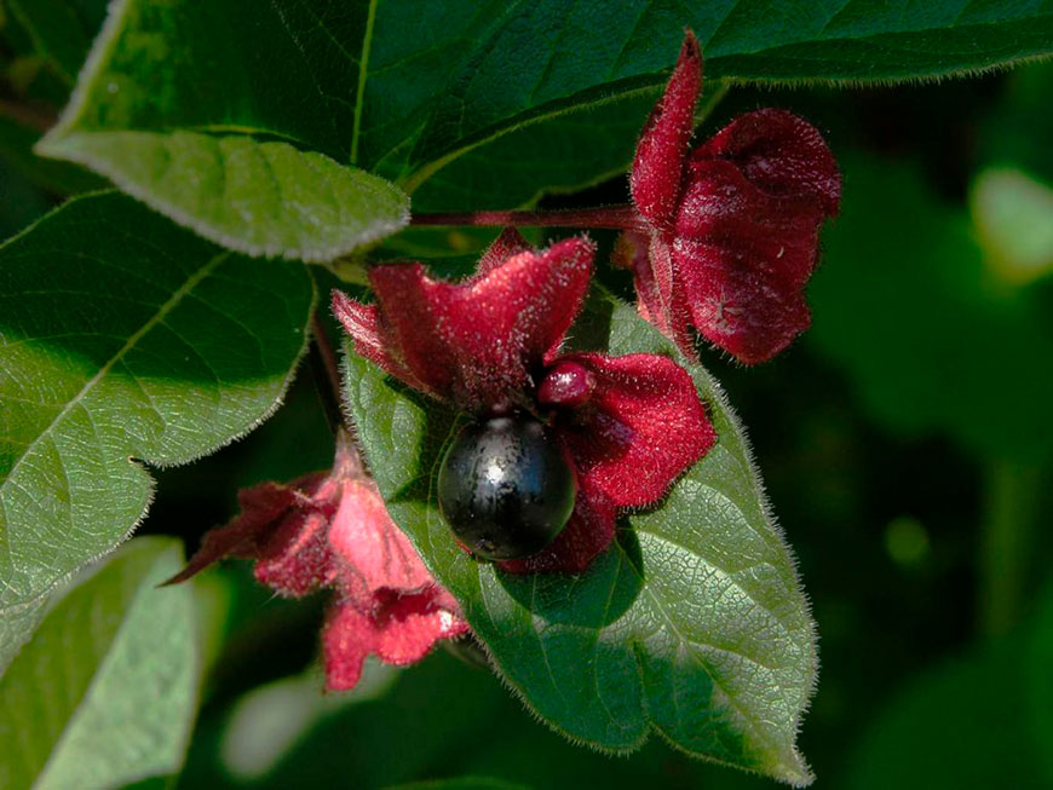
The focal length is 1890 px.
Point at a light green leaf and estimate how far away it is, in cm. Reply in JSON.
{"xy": [638, 599], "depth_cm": 14.2}
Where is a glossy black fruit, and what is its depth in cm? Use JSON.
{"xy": [506, 488], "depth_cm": 13.1}
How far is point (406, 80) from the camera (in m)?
0.15
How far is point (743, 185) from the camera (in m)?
0.14
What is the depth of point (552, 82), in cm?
15.3
